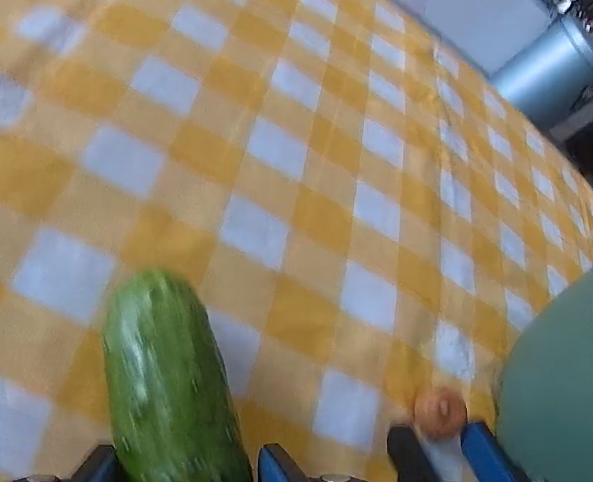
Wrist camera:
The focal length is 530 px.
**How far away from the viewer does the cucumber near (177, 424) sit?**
12.6 cm.

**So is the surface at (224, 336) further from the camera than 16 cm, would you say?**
Yes.

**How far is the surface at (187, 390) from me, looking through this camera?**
13.2 cm.

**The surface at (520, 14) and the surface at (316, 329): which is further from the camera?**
The surface at (520, 14).

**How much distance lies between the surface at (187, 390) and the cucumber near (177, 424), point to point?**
1.0 cm.

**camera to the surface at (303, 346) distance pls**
21.5 cm.

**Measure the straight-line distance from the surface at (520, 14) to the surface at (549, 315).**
157.1 cm.

